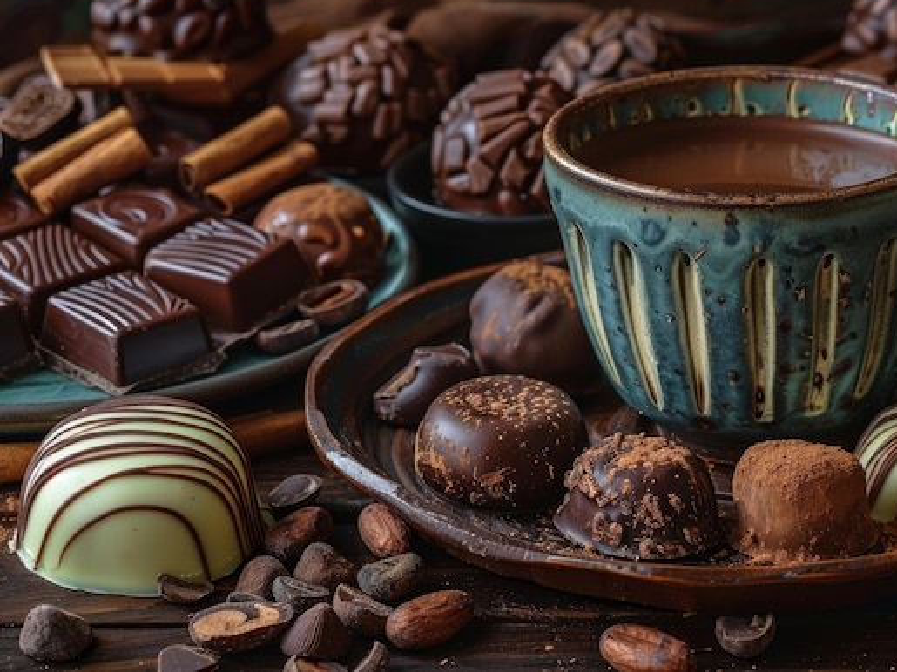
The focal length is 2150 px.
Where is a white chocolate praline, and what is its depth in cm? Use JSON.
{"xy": [138, 498], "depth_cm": 42.1}
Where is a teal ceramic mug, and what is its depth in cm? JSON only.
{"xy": [774, 249], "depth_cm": 40.6}
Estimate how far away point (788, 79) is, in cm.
46.0
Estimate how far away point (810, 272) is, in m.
0.410
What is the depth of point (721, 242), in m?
0.407
